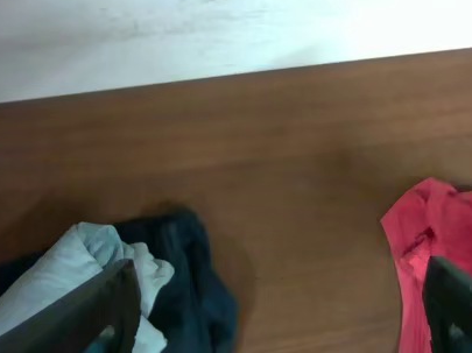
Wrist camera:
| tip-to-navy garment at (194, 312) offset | Left by 0.106m, down by 0.300m and forward by 0.239m |
